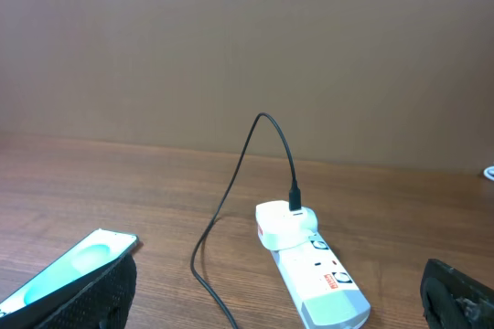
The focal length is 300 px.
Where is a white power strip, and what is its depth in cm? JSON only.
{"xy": [333, 306], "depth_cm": 27.8}
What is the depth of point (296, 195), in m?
0.35
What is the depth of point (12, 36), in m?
0.65
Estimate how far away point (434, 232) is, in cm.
42.6
